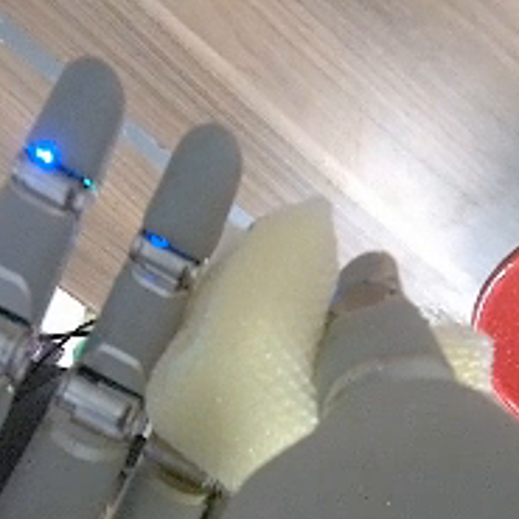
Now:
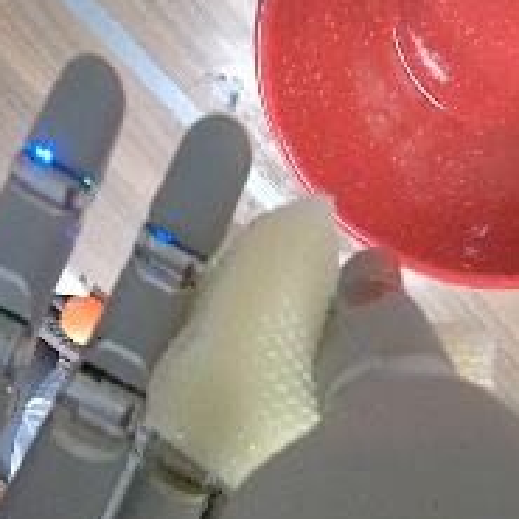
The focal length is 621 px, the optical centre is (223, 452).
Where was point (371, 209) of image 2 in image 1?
out of view
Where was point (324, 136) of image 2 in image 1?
out of view
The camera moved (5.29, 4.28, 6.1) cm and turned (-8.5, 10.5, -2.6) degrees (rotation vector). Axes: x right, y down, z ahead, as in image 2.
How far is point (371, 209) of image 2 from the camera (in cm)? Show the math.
Same point in image 1: out of view, so can't triangulate
Depth by eye ≈ 28.2 cm
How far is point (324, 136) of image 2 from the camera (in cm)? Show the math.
Same point in image 1: out of view, so can't triangulate
Depth by eye ≈ 26.8 cm
